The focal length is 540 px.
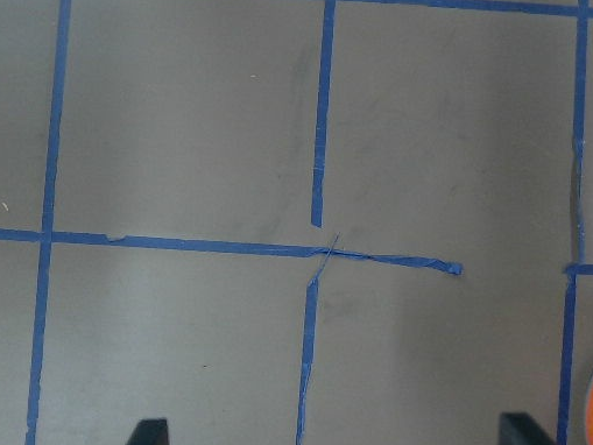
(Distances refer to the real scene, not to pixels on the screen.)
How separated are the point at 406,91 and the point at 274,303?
230 mm

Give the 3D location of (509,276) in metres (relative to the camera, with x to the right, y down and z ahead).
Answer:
(0.196, 0.050, 0.499)

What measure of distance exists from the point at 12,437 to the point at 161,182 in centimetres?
26.9

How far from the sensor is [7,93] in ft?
1.621

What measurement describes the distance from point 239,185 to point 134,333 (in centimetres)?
16.6

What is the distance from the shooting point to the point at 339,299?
0.495 m

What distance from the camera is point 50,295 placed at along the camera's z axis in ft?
1.605

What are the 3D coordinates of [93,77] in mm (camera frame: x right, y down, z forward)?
(-186, -133, 497)

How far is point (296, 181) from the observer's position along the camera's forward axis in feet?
1.634

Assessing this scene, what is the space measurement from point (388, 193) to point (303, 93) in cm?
12.1

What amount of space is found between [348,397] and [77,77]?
385 millimetres

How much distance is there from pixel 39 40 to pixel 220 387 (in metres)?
0.360

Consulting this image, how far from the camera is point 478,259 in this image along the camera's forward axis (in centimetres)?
49.9

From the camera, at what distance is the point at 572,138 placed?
0.505 m

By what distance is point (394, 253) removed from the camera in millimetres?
498

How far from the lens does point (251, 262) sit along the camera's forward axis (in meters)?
0.494

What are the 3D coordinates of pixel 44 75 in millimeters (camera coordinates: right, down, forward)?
(-231, -135, 496)

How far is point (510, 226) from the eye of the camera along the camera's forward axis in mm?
501
